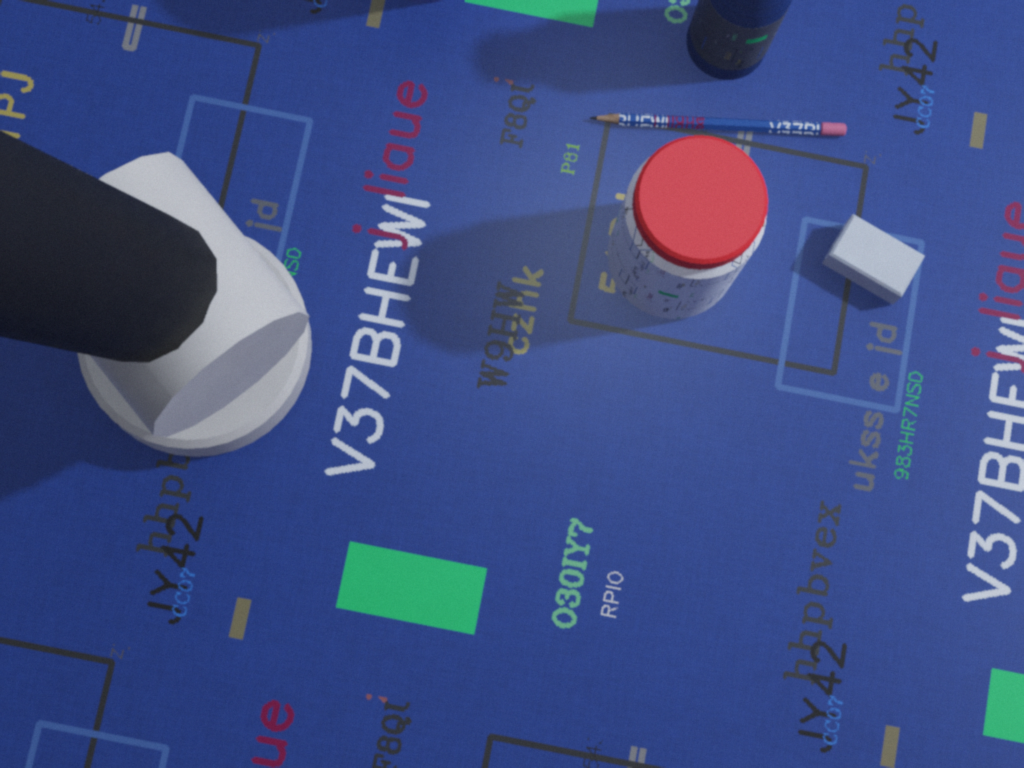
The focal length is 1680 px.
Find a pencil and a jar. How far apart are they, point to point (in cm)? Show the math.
Pencil: pixel (724, 124), depth ≈ 94.6 cm
Jar: pixel (687, 226), depth ≈ 82.4 cm
Offset in the image plane ≈ 7.6 cm
Depth offset = 94.6 - 82.4 = 12.2 cm
Straight-line distance = √(offset in the image plane² + depth offset²) = √(7.6² + 12.2²) = 14.4 cm
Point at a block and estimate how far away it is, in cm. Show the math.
Location: (873, 259)
Opposite edges: (836, 238), (909, 280)
Span in the image = √((909 - 836)² + (280 - 238)²) = 84 px
True span ≈ 4.6 cm
Distance = focal length · true span / span in the image = 1680 · 4.6 / 84 = 92.0 cm
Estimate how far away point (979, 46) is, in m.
0.969
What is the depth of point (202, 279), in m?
0.739
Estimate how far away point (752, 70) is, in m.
0.956
